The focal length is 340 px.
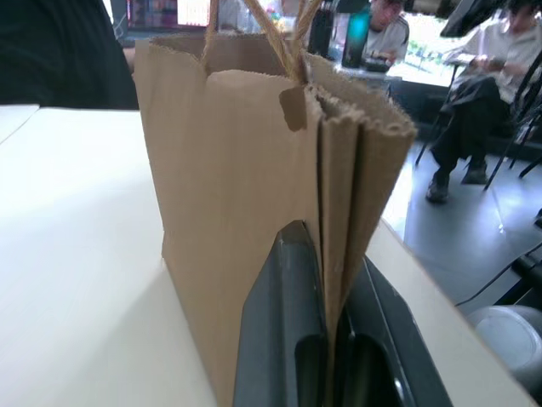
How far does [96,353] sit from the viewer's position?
0.639ft

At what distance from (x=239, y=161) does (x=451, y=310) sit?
0.218 metres

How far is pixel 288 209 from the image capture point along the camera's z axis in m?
0.088

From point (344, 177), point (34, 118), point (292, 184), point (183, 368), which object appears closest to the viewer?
point (344, 177)

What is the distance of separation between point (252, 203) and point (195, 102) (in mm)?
58

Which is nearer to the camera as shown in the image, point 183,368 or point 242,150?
point 242,150

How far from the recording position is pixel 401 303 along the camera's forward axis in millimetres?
67

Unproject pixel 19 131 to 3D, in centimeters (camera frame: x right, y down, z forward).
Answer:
(-37.5, -10.7, 49.6)

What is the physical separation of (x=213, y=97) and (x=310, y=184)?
6.6cm

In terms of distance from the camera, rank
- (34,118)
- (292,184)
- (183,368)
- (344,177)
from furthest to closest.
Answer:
1. (34,118)
2. (183,368)
3. (292,184)
4. (344,177)

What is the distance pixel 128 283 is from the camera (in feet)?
0.796

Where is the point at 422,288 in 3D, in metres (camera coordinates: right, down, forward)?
(0.120, 0.067, 0.263)

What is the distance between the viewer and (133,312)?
0.222 m

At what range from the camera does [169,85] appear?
0.164m

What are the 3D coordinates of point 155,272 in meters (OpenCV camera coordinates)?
(-0.087, 0.052, 0.254)

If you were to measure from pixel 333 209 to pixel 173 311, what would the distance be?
7.56 inches

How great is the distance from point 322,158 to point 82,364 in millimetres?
198

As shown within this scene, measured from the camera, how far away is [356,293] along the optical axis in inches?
2.61

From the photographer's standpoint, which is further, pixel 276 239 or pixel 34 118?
pixel 34 118

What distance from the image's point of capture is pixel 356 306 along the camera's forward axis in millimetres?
64

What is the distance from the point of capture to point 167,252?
9.67 inches

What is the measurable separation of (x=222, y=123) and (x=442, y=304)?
8.74 inches

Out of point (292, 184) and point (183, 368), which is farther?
point (183, 368)
